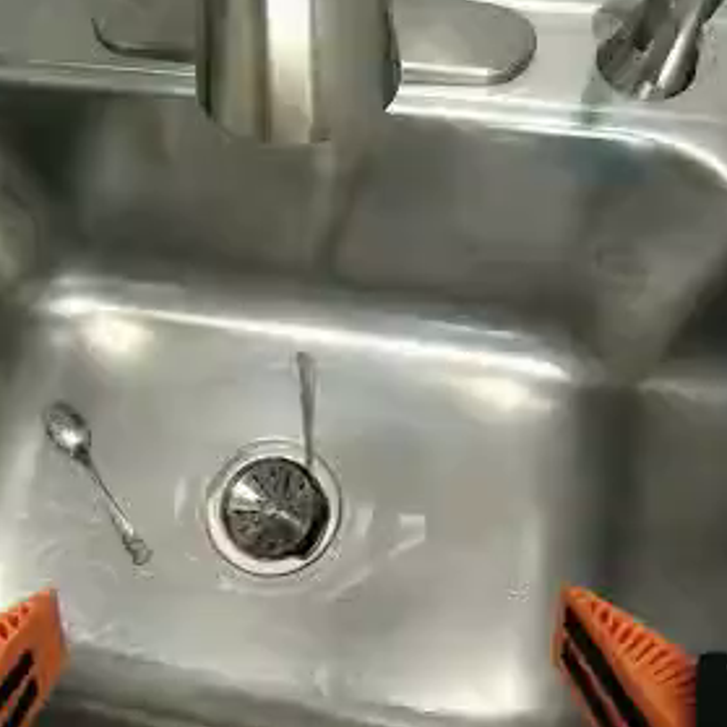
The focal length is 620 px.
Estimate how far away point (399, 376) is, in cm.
53.4
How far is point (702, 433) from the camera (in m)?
0.371
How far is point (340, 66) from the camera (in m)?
0.147
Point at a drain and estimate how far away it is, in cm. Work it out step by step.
Location: (274, 512)
Endpoints: (214, 480), (329, 537)
Apparent span = sqrt((329 - 214)^2 + (537 - 480)^2) = 128 px
Real span ≈ 10.8 cm
Distance from the camera = focal length * real span / apparent span = 620 * 10.8 / 128 = 52.3 cm
